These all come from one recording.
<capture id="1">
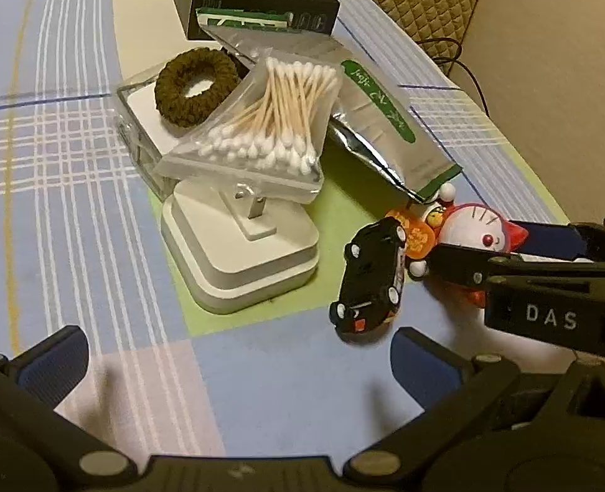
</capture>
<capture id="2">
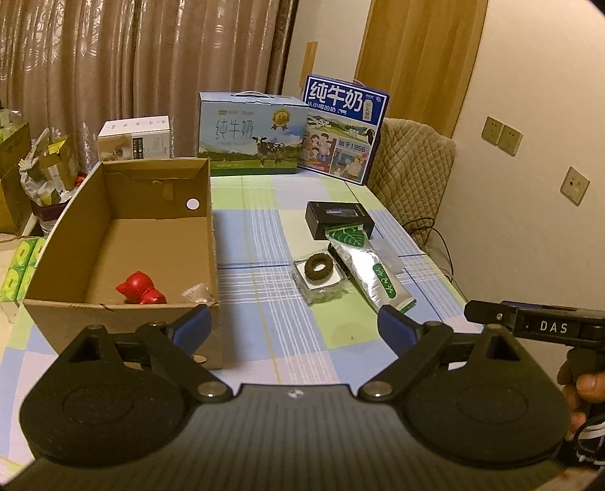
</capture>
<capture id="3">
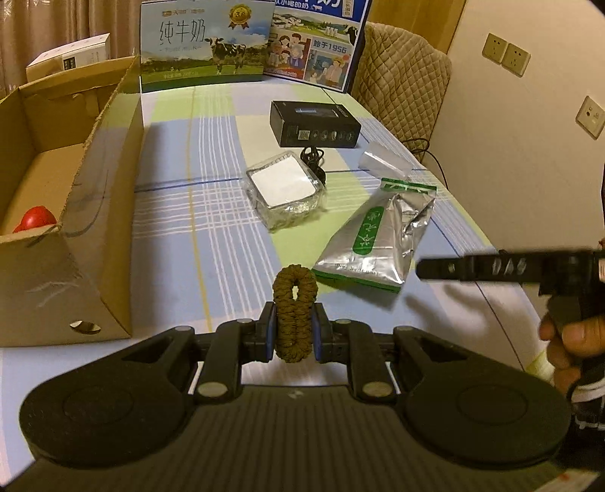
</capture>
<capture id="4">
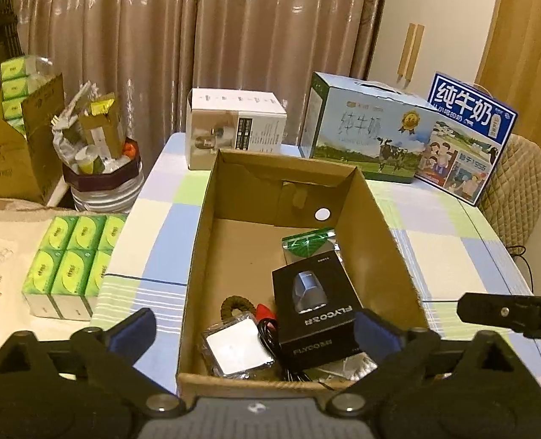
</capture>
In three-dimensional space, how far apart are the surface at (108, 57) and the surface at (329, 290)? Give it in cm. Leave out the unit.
156.9

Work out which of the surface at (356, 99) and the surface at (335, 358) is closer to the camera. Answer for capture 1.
surface at (335, 358)

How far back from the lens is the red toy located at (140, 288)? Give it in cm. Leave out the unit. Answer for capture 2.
33.4

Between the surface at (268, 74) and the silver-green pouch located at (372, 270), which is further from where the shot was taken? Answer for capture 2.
surface at (268, 74)

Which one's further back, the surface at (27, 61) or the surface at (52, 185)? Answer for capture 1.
surface at (27, 61)

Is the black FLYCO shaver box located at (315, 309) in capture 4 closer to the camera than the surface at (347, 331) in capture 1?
Nope.

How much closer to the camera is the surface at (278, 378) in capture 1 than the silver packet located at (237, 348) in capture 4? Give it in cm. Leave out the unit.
10.2

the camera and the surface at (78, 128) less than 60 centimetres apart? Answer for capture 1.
Yep.

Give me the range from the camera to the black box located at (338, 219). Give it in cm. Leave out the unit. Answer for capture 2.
55.1

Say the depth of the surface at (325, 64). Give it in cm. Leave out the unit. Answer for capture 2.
89.0

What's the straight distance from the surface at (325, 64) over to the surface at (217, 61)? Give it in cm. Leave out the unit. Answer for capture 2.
70.9

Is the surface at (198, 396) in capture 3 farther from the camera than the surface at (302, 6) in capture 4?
Nope.

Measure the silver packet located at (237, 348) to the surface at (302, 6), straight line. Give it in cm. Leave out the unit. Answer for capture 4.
144.1

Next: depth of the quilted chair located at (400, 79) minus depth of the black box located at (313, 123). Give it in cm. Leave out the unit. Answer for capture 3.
33.5

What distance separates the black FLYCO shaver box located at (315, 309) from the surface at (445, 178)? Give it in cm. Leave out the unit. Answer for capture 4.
63.0

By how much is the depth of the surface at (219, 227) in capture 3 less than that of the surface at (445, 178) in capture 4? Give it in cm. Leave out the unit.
44.0

